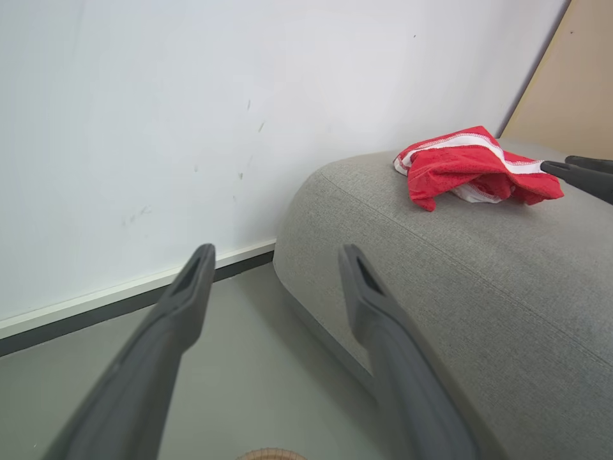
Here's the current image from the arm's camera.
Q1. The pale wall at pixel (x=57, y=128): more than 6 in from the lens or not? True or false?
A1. True.

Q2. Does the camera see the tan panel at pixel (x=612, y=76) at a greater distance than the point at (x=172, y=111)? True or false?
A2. True.

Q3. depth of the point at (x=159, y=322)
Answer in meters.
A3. The point at (x=159, y=322) sits about 0.076 m away.

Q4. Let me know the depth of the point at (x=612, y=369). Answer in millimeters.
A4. 296 mm.

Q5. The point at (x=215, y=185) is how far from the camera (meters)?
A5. Close to 0.536 m.

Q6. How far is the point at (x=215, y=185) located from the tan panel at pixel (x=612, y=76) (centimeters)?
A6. It comes to 126.3 cm.

